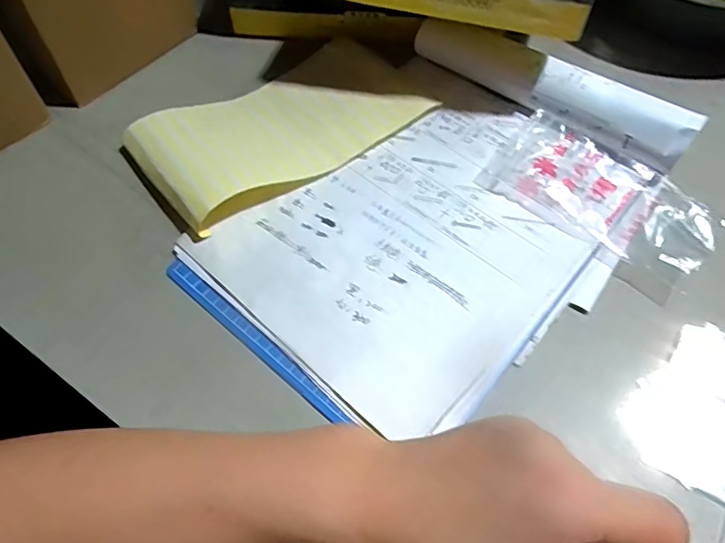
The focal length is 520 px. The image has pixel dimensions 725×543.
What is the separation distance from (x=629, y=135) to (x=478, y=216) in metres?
0.12

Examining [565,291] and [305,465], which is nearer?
[305,465]

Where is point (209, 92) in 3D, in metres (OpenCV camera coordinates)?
(-0.133, -0.155, 0.446)

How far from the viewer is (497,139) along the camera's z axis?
40.1 cm

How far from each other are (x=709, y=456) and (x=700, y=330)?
76mm

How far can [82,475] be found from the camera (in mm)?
239

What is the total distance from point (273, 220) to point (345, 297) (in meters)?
0.08

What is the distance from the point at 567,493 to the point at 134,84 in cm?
43.3

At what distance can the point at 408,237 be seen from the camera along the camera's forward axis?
362 millimetres

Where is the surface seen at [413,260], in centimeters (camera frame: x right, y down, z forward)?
(3.4, -0.7, 35.2)

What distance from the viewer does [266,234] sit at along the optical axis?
36.2cm

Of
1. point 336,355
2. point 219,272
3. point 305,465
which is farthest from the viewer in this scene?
point 219,272

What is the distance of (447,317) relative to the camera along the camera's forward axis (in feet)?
1.08

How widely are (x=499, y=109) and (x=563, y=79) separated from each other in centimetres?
4.8

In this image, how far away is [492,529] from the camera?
0.20m

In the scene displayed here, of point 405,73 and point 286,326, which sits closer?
point 286,326

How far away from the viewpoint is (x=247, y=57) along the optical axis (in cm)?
45.9

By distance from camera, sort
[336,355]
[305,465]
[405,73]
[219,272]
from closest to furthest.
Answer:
1. [305,465]
2. [336,355]
3. [219,272]
4. [405,73]

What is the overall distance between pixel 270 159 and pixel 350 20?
0.17 metres

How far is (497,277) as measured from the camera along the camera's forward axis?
0.34m

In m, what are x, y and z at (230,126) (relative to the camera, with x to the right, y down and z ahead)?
(-0.101, -0.111, 0.394)

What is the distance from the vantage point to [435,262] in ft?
1.15

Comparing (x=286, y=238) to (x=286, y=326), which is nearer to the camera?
(x=286, y=326)
